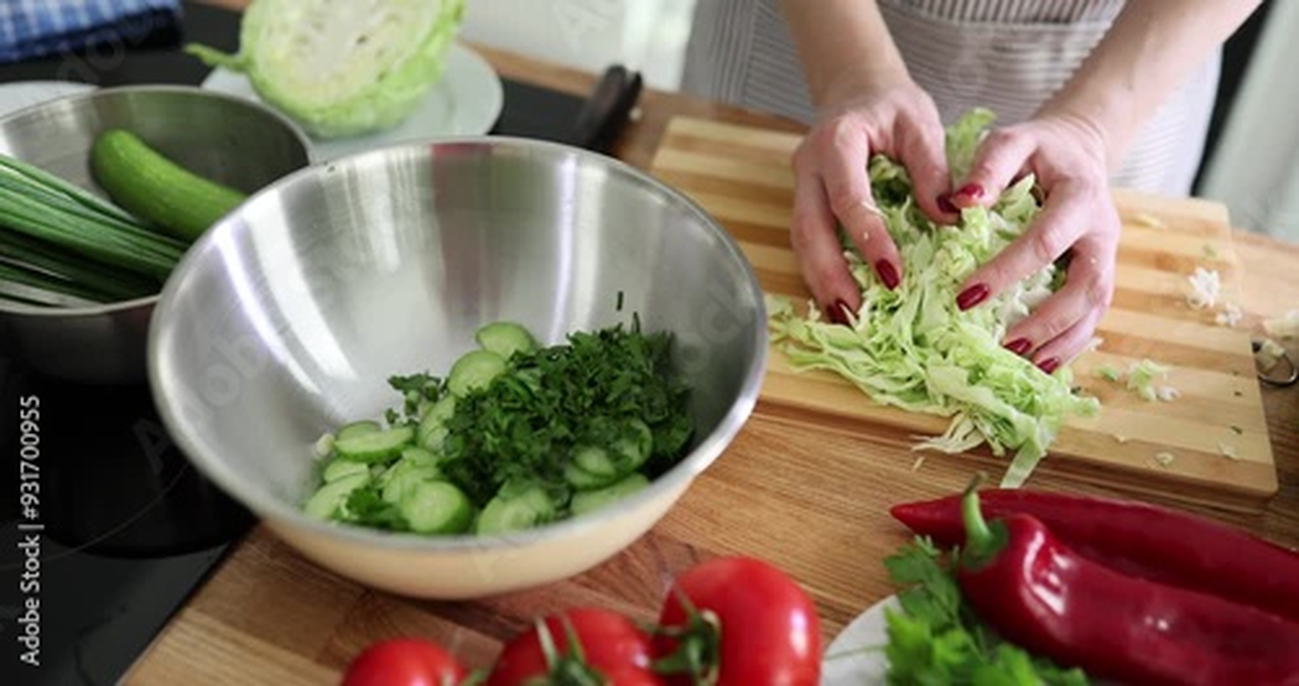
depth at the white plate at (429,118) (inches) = 44.3
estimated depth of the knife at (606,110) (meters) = 1.117
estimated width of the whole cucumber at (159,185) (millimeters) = 34
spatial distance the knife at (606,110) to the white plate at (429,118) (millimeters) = 110
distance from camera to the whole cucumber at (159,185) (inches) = 38.5
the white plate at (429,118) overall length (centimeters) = 18.8
